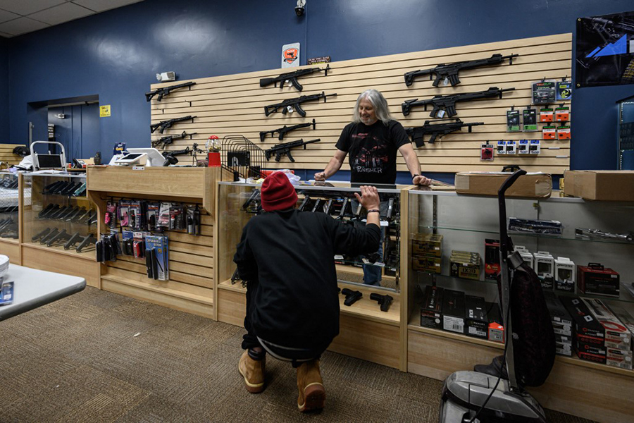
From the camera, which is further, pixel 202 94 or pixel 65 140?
pixel 65 140

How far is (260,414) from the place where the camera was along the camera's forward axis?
175 cm

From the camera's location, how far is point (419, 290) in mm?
2273

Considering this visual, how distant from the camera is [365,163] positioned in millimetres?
2814

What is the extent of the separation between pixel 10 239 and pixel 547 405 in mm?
5598

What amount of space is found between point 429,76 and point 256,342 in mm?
2935

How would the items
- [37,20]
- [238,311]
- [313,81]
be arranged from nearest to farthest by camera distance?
[238,311] → [313,81] → [37,20]

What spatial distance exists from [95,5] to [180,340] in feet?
18.9

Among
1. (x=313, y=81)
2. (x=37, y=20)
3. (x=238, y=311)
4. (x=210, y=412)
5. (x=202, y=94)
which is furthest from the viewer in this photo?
(x=37, y=20)

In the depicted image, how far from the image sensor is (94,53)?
230 inches

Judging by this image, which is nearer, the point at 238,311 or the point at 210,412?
the point at 210,412

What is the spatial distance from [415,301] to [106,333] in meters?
2.29

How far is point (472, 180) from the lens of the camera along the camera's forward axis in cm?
179

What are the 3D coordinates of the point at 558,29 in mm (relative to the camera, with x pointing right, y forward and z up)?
(2088, 2951, 1576)

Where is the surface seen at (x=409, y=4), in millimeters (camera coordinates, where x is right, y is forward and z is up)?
(955, 3518, 2133)

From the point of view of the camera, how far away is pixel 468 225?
214 cm

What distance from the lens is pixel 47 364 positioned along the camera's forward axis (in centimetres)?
216

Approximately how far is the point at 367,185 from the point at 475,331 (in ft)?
3.53

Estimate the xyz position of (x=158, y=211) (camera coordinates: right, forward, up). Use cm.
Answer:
(-143, 307, 0)

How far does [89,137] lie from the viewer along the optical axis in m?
6.38

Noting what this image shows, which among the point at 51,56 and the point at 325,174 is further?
the point at 51,56

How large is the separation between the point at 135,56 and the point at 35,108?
10.1ft

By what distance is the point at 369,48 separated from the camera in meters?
3.73
